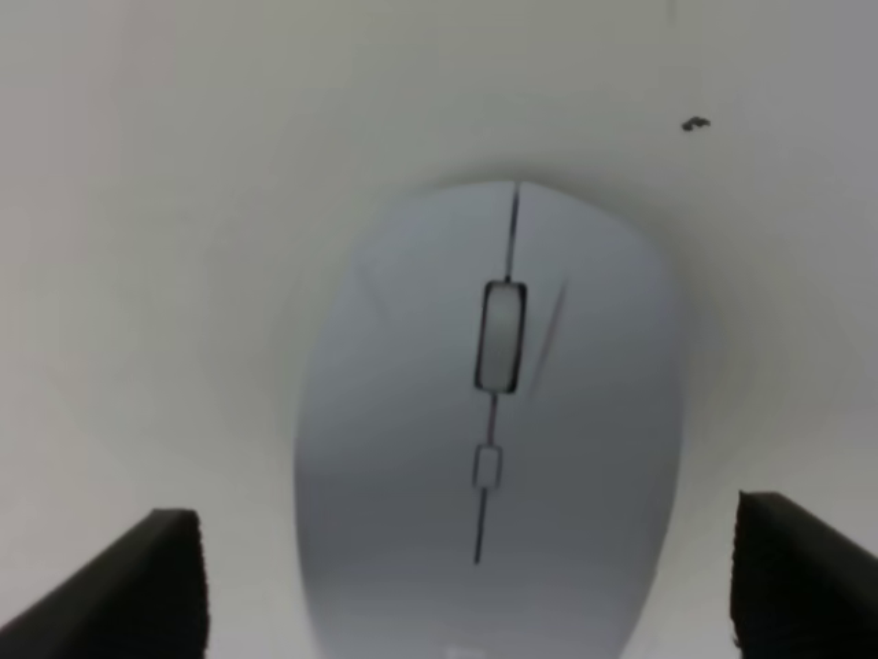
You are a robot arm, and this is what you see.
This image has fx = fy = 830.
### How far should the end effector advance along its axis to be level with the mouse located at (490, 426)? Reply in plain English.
The fingertips would come level with the mouse located at (490, 426) after a forward move of 1.1 centimeters.

